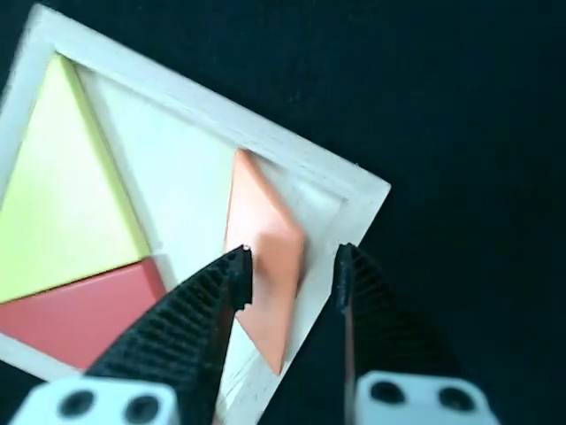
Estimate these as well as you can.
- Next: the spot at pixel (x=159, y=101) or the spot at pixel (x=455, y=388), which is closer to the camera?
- The spot at pixel (x=455, y=388).
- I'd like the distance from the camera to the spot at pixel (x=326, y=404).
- About 0.158 metres.
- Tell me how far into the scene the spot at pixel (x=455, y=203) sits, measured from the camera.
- About 0.140 metres.
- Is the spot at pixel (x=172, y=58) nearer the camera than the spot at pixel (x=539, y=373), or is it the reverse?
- The spot at pixel (x=172, y=58).
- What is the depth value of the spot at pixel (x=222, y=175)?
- About 0.139 metres.
